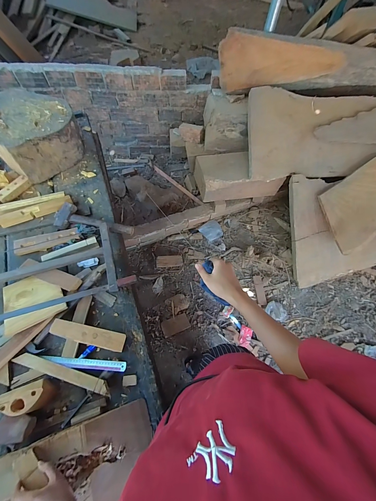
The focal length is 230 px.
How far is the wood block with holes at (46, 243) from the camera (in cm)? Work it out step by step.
Edges: (13, 248), (79, 234)
Actual size across the line of sight ≈ 27.8 cm
Size in the image = sqrt((79 - 13)^2 + (248 - 234)^2) = 67 px
Distance from the camera = focal length * actual size / size in the image = 230 * 27.8 / 67 = 95.4 cm
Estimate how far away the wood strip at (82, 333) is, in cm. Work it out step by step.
Edges: (50, 326), (124, 344)
Actual size across the line of sight ≈ 25.4 cm
Size in the image = sqrt((124 - 50)^2 + (344 - 326)^2) = 76 px
Distance from the camera = focal length * actual size / size in the image = 230 * 25.4 / 76 = 76.9 cm
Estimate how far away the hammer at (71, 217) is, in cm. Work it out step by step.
Edges: (54, 220), (134, 227)
Actual size across the line of sight ≈ 34.0 cm
Size in the image = sqrt((134 - 54)^2 + (227 - 220)^2) = 80 px
Distance from the camera = focal length * actual size / size in the image = 230 * 34.0 / 80 = 97.8 cm
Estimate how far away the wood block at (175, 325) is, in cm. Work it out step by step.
Edges: (162, 330), (188, 319)
Actual size across the line of sight ≈ 17.6 cm
Size in the image = sqrt((188 - 162)^2 + (330 - 319)^2) = 28 px
Distance from the camera = focal length * actual size / size in the image = 230 * 17.6 / 28 = 144.6 cm
